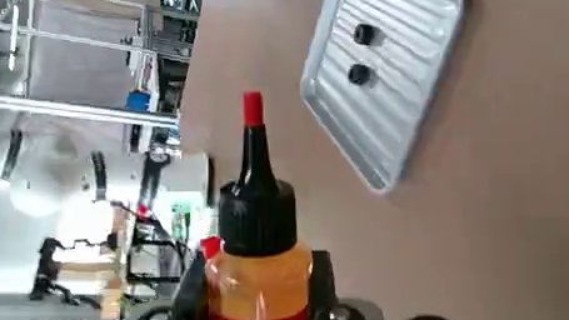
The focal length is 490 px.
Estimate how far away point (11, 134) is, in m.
0.982
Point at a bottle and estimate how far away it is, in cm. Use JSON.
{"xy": [258, 274], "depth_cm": 12.6}
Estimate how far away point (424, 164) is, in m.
0.397
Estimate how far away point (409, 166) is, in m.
0.414
